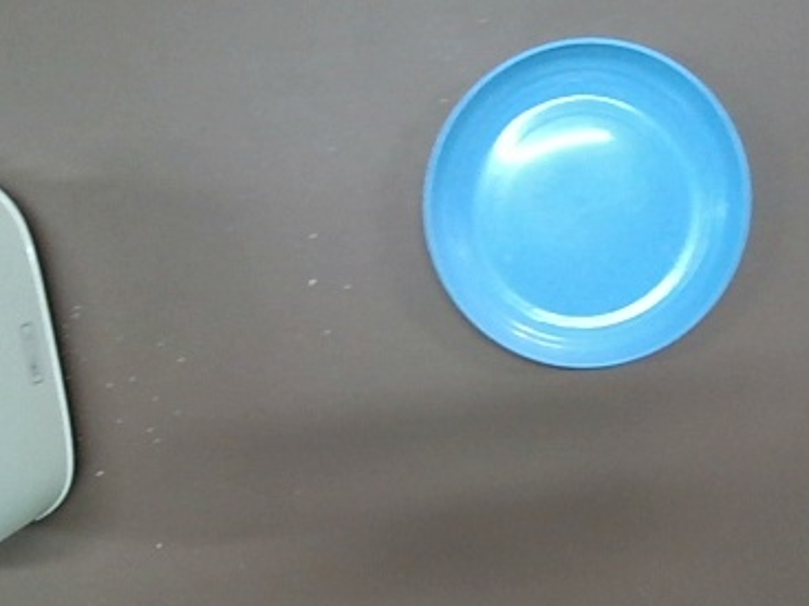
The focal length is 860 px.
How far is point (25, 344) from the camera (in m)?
0.521
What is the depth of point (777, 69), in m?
0.526
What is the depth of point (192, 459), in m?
0.580
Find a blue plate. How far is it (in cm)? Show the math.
Position in the image: (587, 188)
Endpoints: (424, 203), (750, 203)
Size in the image = 750 - 424 = 326 px
Real size ~ 20.0 cm
Depth = focal length * real size / size in the image = 860 * 20.0 / 326 = 52.8 cm
